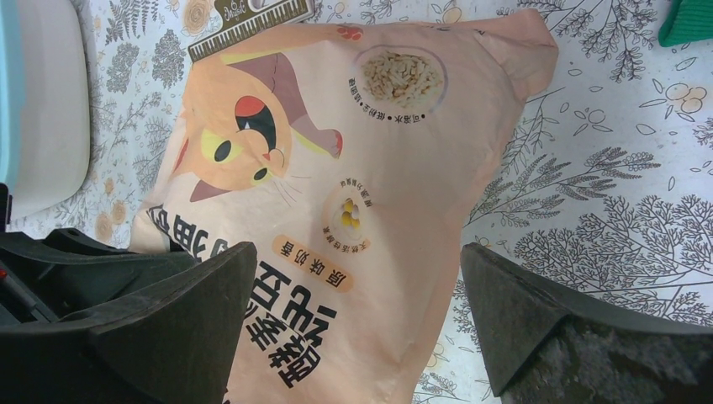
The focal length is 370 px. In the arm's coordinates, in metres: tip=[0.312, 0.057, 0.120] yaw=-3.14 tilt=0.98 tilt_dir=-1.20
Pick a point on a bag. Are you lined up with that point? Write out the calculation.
Bag: pixel (342, 132)
Spot straight below the gripper: (386, 245)
Gap right in the picture ≈ -0.025 m
Gap up in the picture ≈ 0.057 m
Picture right, in the arm's axes = (cos(yaw), sin(yaw)) = (cos(-3.14), sin(-3.14)) = (-1.000, -0.002)
Picture up, in the arm's axes = (-sin(yaw), cos(yaw)) = (0.002, -1.000)
Move = gap right · picture right + gap up · picture up = -0.025 · (-1.000, -0.002) + 0.057 · (0.002, -1.000) = (0.025, -0.057) m
New position = tip + move = (0.312, 0.057) + (0.025, -0.057) = (0.337, 0.000) m
Length of the move = √(0.025² + (-0.057)²) = 0.062 m
Lined up (within 0.02 m)? 0.062 ≥ 0.02, so no
